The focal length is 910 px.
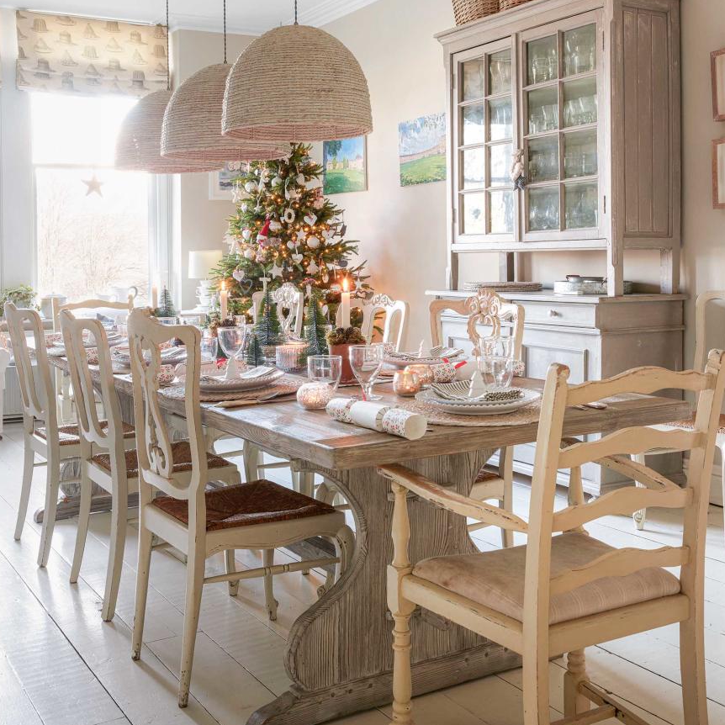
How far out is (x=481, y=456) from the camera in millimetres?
2319

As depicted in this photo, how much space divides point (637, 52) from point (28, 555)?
3.27 m

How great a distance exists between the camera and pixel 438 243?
5706 millimetres

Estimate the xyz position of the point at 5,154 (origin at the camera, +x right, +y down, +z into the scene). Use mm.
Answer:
(-2620, -1528, 6650)

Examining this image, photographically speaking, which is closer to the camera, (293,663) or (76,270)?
(293,663)

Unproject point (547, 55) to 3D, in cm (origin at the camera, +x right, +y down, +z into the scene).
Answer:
(87, -144, 425)

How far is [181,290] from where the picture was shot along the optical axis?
7.28 m

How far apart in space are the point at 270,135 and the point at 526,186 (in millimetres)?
1848

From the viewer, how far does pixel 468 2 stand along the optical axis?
15.2 feet

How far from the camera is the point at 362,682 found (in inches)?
88.3

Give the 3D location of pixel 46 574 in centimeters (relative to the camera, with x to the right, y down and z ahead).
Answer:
(-112, 75, 323)

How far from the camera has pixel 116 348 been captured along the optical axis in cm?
358

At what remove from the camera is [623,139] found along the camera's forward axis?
395cm

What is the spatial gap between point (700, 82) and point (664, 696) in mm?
2820

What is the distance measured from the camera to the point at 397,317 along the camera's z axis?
151 inches

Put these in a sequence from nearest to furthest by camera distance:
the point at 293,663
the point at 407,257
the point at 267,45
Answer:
1. the point at 293,663
2. the point at 267,45
3. the point at 407,257

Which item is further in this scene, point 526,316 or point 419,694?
point 526,316

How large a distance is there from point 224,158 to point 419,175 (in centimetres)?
250

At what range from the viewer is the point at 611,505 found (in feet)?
5.48

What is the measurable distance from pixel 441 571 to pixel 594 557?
0.31 meters

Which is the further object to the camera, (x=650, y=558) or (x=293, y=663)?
(x=293, y=663)

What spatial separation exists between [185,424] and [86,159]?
4.41m

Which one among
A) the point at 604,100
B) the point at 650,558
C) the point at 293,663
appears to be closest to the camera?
the point at 650,558
